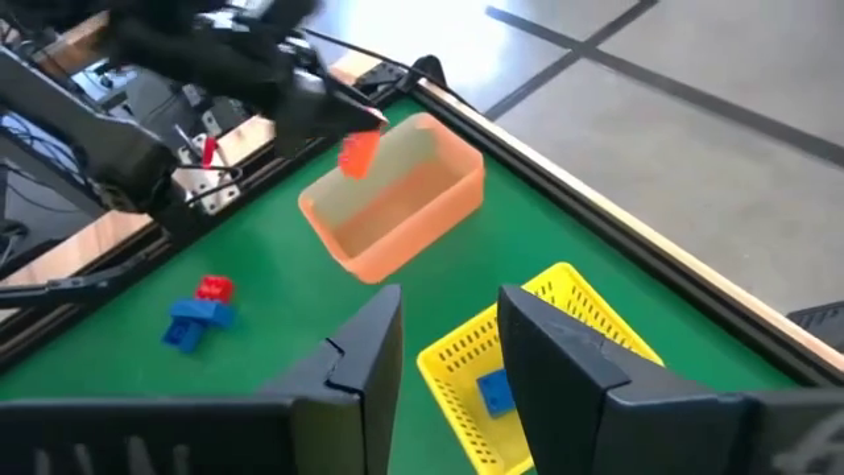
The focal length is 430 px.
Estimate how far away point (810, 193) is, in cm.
134.0
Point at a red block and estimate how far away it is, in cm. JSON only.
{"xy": [215, 289], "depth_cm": 51.4}
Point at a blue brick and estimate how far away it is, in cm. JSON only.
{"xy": [186, 330], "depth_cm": 49.1}
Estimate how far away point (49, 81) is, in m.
0.440
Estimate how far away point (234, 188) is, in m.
0.613
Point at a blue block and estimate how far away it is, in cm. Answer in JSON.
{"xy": [493, 384], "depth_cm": 36.1}
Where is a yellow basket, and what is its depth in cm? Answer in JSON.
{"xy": [462, 358], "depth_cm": 38.2}
